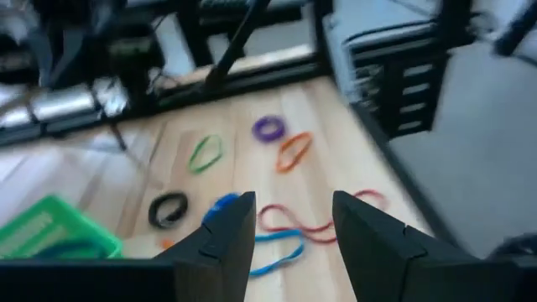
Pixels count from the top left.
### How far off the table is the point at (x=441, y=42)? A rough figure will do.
1 in

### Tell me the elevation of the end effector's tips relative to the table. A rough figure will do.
6 in

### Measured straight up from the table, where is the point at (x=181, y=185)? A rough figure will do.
0 in

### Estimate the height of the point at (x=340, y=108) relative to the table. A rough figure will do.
0 in

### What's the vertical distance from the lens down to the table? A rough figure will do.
10 in

